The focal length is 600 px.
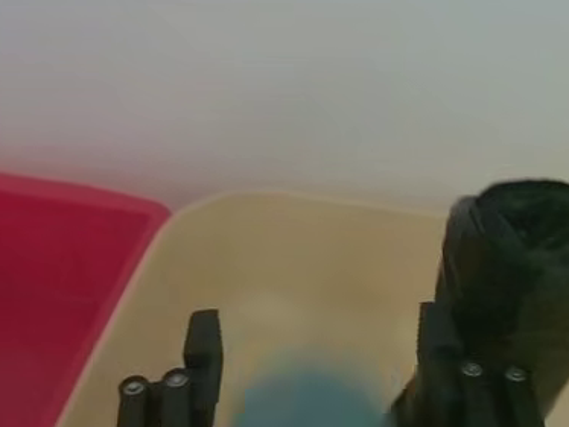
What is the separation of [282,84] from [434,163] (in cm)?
9.1

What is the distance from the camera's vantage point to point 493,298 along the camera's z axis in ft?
0.52

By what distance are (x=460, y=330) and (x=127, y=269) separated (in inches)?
5.95

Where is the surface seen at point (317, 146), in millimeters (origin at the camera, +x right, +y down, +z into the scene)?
(18, -36, 325)

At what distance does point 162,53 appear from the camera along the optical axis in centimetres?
30.6

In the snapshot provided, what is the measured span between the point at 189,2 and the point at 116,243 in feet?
0.41

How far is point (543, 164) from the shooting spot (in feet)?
1.01

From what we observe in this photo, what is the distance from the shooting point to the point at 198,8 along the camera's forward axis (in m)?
0.29

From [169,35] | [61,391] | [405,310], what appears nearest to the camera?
[61,391]

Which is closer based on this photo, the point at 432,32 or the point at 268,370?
the point at 432,32

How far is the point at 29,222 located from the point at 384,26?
0.20 metres

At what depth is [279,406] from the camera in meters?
0.29

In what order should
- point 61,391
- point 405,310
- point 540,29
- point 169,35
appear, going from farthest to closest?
point 405,310
point 169,35
point 540,29
point 61,391

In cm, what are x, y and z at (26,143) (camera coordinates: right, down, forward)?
(-15.0, -4.1, 35.0)

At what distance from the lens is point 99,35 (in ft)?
1.00

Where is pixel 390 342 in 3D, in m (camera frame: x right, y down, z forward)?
(0.058, 0.071, 0.325)

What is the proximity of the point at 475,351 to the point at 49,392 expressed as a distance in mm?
209

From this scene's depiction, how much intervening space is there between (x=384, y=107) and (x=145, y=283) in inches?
5.79

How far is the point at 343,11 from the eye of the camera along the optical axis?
0.28 metres

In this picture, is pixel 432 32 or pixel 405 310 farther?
pixel 405 310

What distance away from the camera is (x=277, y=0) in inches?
10.99

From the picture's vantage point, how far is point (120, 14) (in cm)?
29.6

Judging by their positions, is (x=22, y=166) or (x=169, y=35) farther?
(x=22, y=166)
